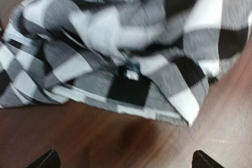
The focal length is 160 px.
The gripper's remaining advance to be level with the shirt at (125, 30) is 6 cm.
